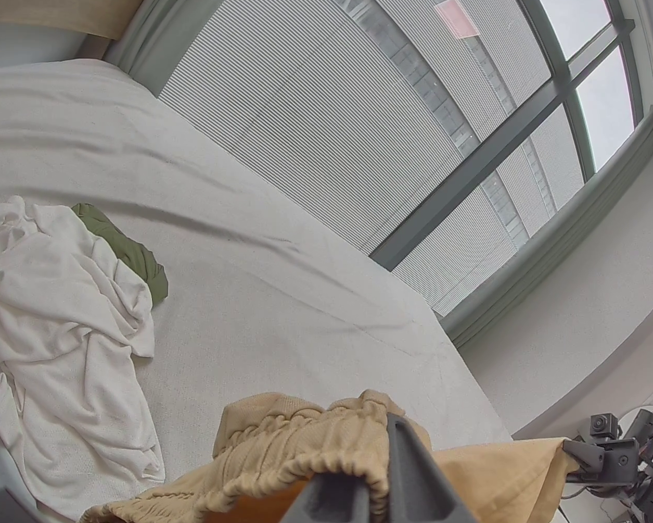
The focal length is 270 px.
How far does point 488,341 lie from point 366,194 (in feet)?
4.650

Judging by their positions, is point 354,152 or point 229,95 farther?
point 354,152

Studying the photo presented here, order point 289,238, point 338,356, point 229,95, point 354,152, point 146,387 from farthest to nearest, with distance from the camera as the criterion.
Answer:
point 354,152 → point 229,95 → point 289,238 → point 338,356 → point 146,387

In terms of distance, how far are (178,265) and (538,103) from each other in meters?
1.791

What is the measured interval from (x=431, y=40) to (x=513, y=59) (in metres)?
0.518

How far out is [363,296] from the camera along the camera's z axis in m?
0.843

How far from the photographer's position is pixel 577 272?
4.588 ft

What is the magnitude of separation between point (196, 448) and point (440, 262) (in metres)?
1.548

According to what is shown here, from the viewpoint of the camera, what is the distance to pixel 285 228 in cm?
81.1

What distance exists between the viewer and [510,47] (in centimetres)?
98.1

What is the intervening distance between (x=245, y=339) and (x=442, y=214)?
1.254 metres

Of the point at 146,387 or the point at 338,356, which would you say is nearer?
the point at 146,387

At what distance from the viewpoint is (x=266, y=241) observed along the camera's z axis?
64.4 centimetres

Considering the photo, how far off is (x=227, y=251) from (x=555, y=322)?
6.573 ft

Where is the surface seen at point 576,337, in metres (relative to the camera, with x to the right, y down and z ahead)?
(1.626, 0.488, 1.249)

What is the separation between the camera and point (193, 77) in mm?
915

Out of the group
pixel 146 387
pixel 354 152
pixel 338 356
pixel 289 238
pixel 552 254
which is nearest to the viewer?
pixel 146 387

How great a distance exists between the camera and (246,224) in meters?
0.649

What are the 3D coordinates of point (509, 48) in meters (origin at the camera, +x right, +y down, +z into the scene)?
(0.900, -1.150, 0.983)

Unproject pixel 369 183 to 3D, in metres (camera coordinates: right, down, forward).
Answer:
(0.208, -0.393, 1.304)

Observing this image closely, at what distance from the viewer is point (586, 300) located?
4.202ft

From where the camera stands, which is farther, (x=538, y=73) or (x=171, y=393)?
(x=538, y=73)

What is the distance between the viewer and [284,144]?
1130mm
